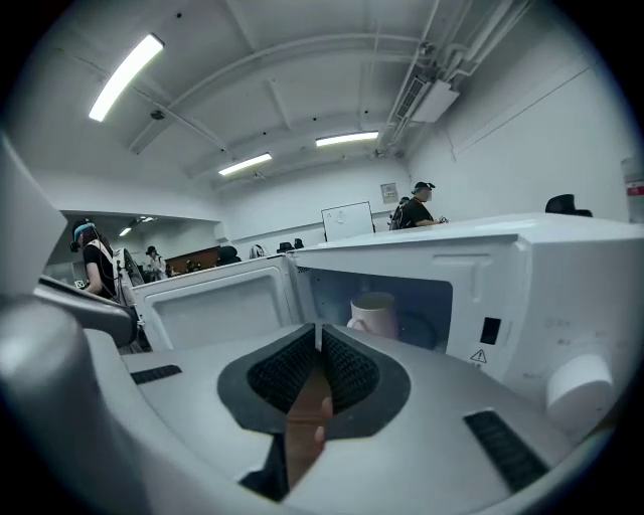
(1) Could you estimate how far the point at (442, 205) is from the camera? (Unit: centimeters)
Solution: 272.2
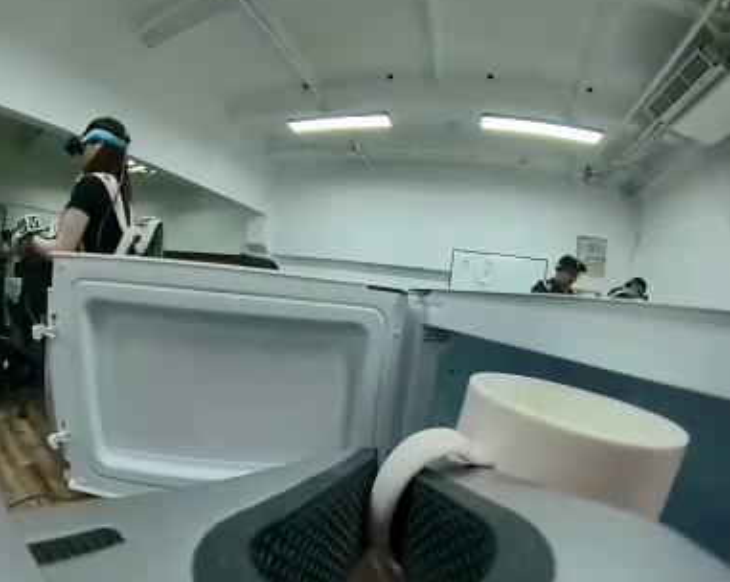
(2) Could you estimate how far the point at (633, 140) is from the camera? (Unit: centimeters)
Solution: 245.7
